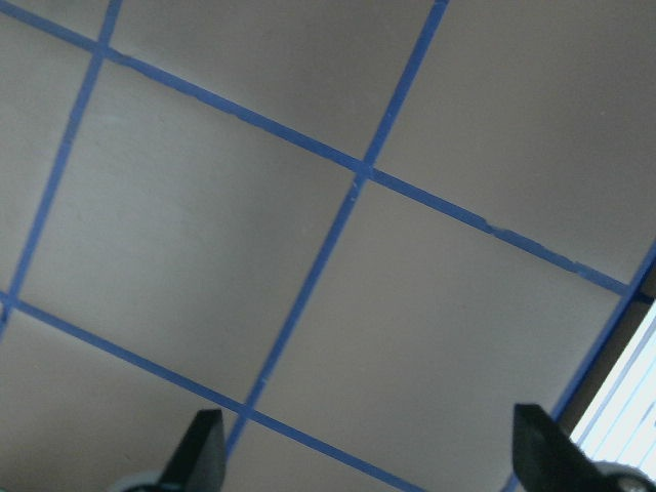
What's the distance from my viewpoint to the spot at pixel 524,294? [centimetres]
39.6 cm.
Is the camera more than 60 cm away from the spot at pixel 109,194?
No.
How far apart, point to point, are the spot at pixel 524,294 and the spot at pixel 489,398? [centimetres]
I'd say 9.7 cm.
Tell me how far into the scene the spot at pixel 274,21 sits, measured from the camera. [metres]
Maybe 0.375 m.
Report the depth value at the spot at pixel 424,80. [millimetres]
The spot at pixel 424,80 sits about 373 mm away.
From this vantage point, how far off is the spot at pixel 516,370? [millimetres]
Approximately 407 mm.
